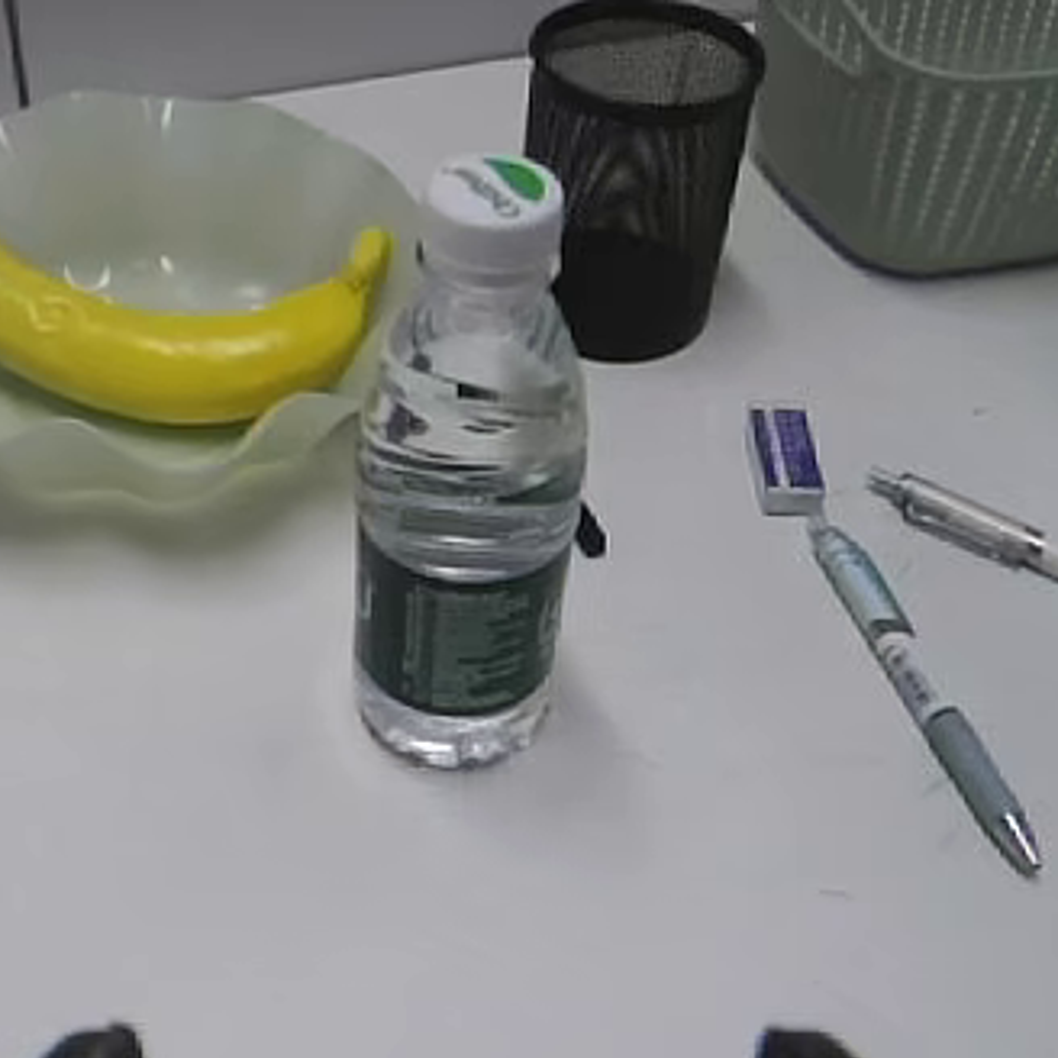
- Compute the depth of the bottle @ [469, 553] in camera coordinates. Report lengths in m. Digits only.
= 0.386
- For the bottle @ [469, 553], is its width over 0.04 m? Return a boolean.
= true
